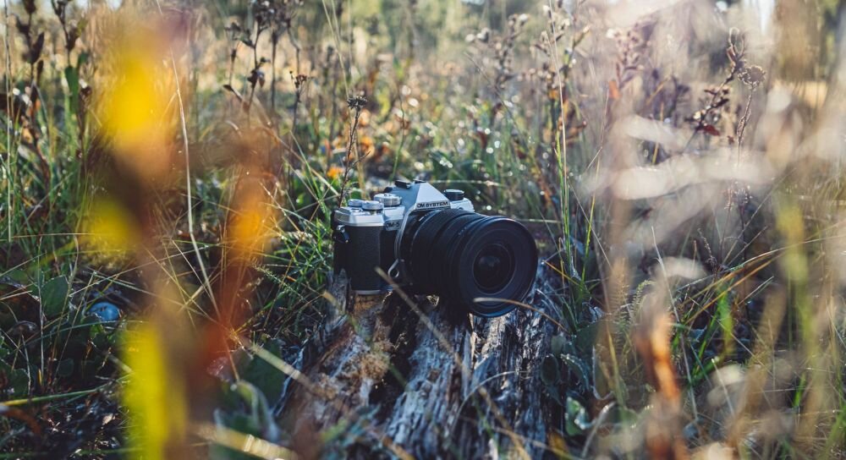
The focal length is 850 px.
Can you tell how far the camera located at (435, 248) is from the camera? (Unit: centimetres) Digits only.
62
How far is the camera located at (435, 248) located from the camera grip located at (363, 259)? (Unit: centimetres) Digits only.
6
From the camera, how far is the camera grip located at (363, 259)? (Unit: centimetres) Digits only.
63
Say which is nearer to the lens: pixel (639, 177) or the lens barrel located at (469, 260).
lens barrel located at (469, 260)
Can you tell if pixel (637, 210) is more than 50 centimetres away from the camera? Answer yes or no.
Yes
